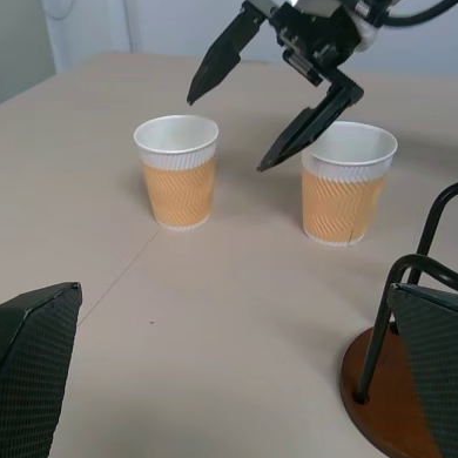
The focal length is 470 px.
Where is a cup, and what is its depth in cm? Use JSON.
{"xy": [174, 207], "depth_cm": 40.5}
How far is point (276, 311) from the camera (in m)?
0.338
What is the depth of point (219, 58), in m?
0.338
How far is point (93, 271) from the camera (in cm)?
38.8
